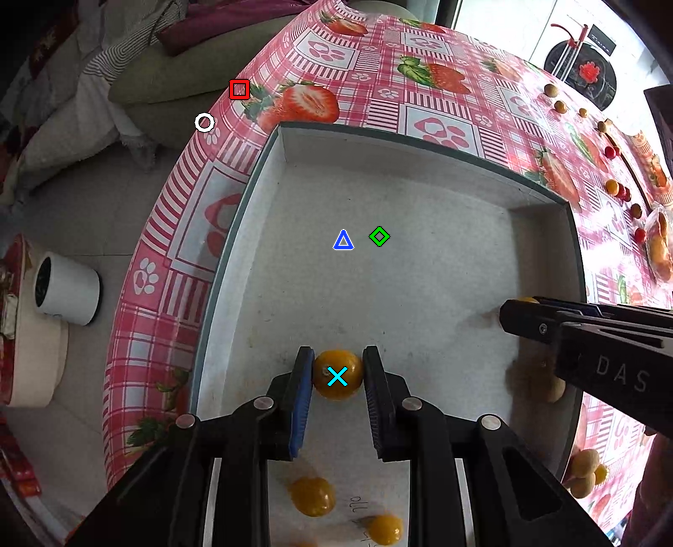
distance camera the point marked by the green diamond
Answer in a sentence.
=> That's 0.146m.
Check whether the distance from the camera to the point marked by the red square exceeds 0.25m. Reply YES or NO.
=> NO
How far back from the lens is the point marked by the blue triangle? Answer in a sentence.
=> The depth is 0.146m.
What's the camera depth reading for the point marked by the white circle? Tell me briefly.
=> Maybe 0.108m.
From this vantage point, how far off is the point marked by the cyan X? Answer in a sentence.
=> The point marked by the cyan X sits about 0.103m away.
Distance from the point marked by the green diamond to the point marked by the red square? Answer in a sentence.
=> My estimate is 0.141m.
